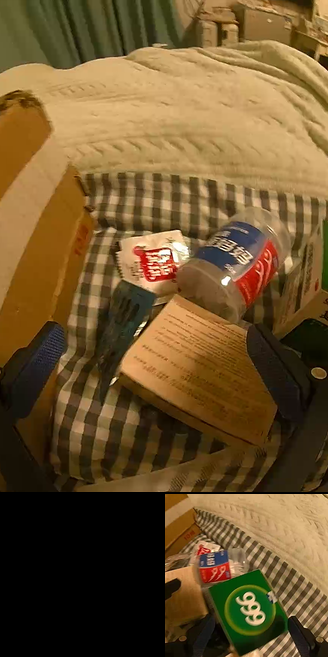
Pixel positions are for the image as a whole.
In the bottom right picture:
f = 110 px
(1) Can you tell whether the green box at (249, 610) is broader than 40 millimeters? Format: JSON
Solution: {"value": true}
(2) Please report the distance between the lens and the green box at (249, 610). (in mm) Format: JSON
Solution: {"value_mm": 135}
